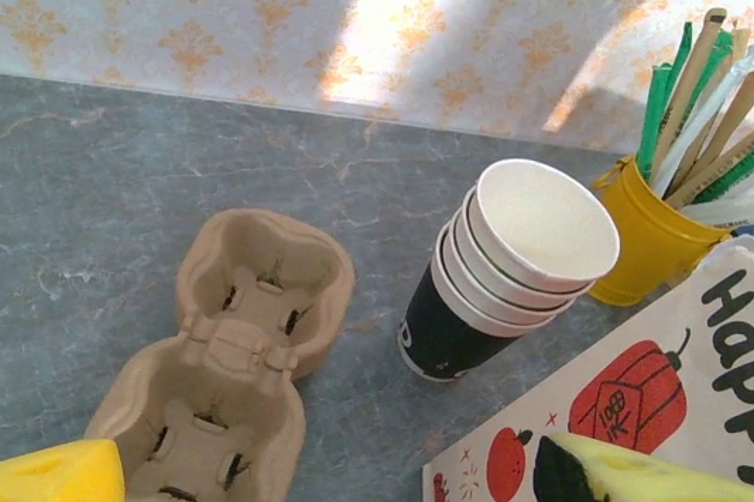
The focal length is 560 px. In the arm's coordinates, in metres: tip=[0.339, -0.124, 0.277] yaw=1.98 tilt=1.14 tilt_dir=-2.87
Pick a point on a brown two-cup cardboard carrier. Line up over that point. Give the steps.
Brown two-cup cardboard carrier: pixel (228, 385)
Going straight down, the gripper lands: below the image
Offset right in the image ≈ 0.000 m
Offset up in the image ≈ 0.109 m
Image right, in the arm's axes = (cos(yaw), sin(yaw)) = (cos(1.98), sin(1.98)) = (-0.398, 0.917)
Image up, in the arm's axes = (-sin(yaw), cos(yaw)) = (-0.917, -0.398)
Move = offset right × image right + offset up × image up = 0.000 × (-0.398, 0.917) + 0.109 × (-0.917, -0.398) = (-0.100, -0.043) m
Goal = tip + move = (0.339, -0.124) + (-0.100, -0.043) = (0.239, -0.167) m
Length of the move = √((-0.100)² + (-0.043)²) = 0.109 m
Lined up before the move (within 0.02 m)? 0.109 ≥ 0.02, so no
